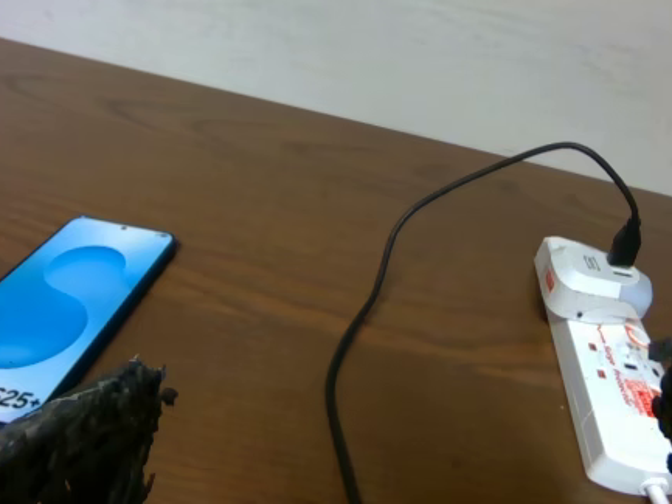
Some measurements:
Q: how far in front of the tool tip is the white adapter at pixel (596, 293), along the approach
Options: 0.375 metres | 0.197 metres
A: 0.197 metres
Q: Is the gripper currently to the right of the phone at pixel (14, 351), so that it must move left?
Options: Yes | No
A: Yes
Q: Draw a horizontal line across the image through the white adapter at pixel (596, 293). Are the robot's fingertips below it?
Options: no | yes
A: yes
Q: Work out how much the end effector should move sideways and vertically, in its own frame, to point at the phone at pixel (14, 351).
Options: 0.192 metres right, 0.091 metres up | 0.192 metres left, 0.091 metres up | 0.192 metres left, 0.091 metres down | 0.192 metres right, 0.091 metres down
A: 0.192 metres left, 0.091 metres down
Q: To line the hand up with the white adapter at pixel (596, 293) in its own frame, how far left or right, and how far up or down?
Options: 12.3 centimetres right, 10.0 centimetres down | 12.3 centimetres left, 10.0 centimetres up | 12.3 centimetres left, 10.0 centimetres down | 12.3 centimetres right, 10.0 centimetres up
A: 12.3 centimetres right, 10.0 centimetres down
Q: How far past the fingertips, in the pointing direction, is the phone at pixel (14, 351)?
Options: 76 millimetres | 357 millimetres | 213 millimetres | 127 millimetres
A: 127 millimetres
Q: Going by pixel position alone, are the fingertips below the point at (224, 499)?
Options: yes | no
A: no
